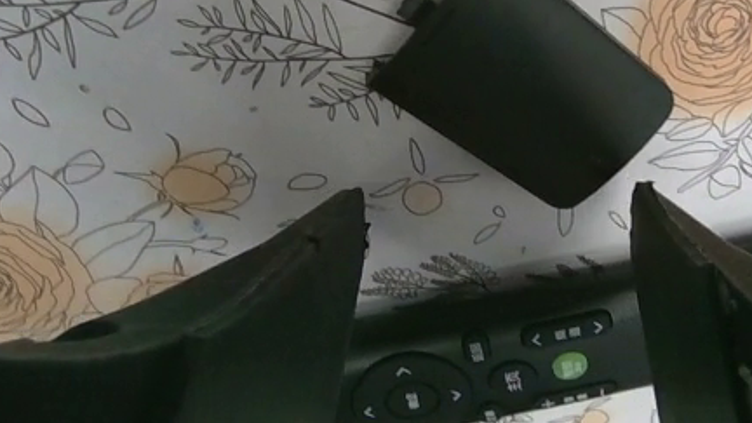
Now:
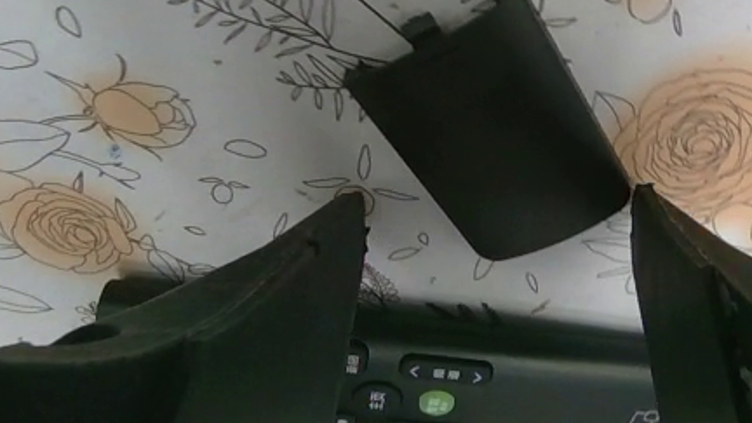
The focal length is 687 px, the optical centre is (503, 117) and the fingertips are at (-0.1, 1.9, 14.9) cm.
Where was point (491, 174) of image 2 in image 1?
[534, 123]
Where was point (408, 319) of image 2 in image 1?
[514, 294]
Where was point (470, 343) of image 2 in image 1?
[581, 297]
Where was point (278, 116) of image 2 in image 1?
[324, 140]
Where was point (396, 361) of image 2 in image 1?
[516, 336]
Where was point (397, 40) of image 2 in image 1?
[399, 28]
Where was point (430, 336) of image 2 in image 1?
[542, 303]
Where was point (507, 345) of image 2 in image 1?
[616, 287]
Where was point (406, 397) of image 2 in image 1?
[539, 369]
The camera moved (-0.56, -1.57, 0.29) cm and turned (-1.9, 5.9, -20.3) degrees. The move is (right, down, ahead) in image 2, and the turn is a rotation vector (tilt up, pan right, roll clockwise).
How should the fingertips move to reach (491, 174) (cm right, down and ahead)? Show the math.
Match in image 1: (534, 123)
Lens distortion: small
Corrected for the turn = (534, 123) rotated by (1.9, -5.9, 20.3) degrees = (465, 99)
Shift in y = 99 − 174 = -75 px
Pixels from centre = 99 − 117 = -18 px
Depth = (focal length × move down − pixels from centre × move ahead) ÷ shift = (687 × (-1.57) − (-18) × 0.29) ÷ (-75) = (-1078.59 − (-5.22)) ÷ (-75) = -1073.37 ÷ (-75) = 14.3 cm
Right of the camera = (x − centre x) × depth ÷ focal length = (491 − 503) × 14.3 ÷ 687 = -0.2 cm
Down from the camera = (y − centre y) × depth ÷ focal length = (174 − 117) × 14.3 ÷ 687 = 1.2 cm
Offset = (right, down, depth) − fingertips = (-0.2, 1.2, 14.3) − (-0.1, 1.9, 14.9) = (-0.1, -0.7, -0.6) cm
If I closed now, would that point be between the fingertips? yes
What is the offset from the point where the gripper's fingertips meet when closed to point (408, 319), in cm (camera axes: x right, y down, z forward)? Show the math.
Match in image 1: (514, 294)
Lens distortion: small
Corrected for the turn = (514, 294) rotated by (1.9, -5.9, 20.3) degrees = (386, 252)
Shift in y = 252 − 319 = -67 px
Pixels from centre = 252 − 117 = 135 px
Depth = (focal length × move down − pixels from centre × move ahead) ÷ shift = (687 × (-1.57) − 135 × 0.29) ÷ (-67) = (-1078.59 − 39.15) ÷ (-67) = -1117.74 ÷ (-67) = 16.7 cm
Right of the camera = (x − centre x) × depth ÷ focal length = (408 − 503) × 16.7 ÷ 687 = -2.3 cm
Down from the camera = (y − centre y) × depth ÷ focal length = (319 − 117) × 16.7 ÷ 687 = 4.9 cm
Offset = (right, down, depth) − fingertips = (-2.3, 4.9, 16.7) − (-0.1, 1.9, 14.9) = (-2.2, 3.0, 1.8) cm
If I closed now, would that point be between the fingertips? no
